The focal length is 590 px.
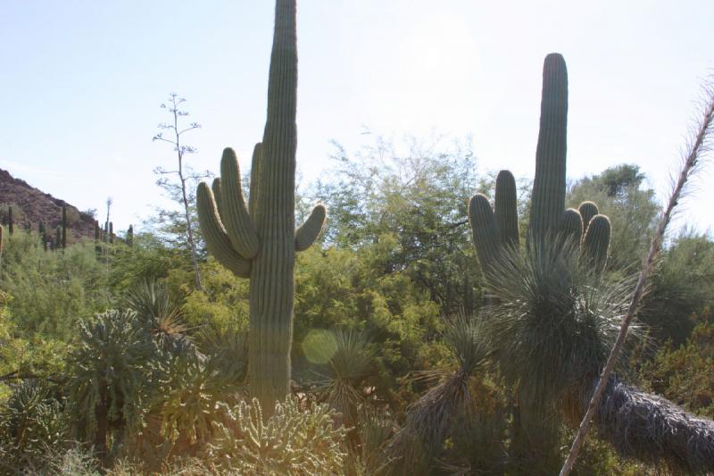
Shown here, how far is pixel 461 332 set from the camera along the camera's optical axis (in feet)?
24.4

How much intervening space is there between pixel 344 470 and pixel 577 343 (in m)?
2.69

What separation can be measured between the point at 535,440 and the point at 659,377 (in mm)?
3572

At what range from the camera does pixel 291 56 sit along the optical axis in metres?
7.74

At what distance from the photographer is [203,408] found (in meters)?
7.16

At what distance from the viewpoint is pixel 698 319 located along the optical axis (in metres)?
12.1

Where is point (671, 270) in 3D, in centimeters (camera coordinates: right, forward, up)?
(720, 1357, -74)

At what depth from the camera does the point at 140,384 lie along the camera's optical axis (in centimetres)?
668

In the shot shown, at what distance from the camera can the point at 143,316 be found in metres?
8.59

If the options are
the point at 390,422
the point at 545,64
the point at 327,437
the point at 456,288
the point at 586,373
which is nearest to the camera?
the point at 327,437

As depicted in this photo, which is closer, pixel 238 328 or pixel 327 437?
pixel 327 437

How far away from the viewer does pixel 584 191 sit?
61.8 feet

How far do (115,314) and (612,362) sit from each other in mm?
5648

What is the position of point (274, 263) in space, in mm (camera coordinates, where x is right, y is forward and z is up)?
(-1024, 7355, -321)

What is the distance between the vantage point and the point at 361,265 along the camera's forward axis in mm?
10422

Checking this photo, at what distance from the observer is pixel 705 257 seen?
15.1 m

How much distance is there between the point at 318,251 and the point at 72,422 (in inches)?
211

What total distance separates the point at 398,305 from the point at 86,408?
530 centimetres

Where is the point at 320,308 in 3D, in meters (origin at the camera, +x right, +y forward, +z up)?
(-0.59, 9.62, -1.14)

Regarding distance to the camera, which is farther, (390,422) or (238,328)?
(238,328)

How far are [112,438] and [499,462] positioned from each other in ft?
14.6

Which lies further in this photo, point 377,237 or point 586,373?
point 377,237

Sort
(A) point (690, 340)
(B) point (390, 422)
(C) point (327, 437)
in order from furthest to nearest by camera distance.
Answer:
(A) point (690, 340), (B) point (390, 422), (C) point (327, 437)
